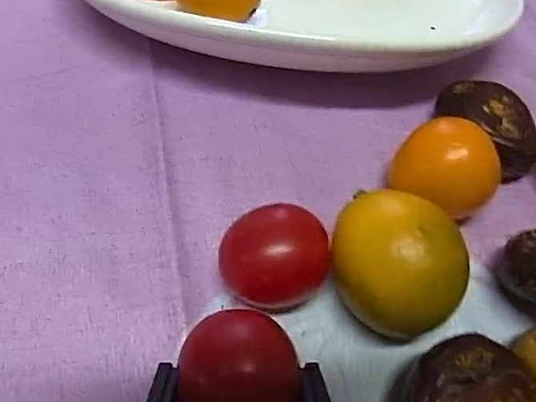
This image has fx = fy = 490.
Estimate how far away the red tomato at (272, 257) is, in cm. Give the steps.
Physical size ≈ 2.9 cm
Edge pixels: (219, 257), (329, 257)
Size in the image = 329 − 219 = 110 px
Depth = focal length × physical size ÷ size in the image = 490 × 2.9 ÷ 110 = 12.9 cm
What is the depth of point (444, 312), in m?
0.119
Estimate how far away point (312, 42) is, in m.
0.151
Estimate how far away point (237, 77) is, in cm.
18.8
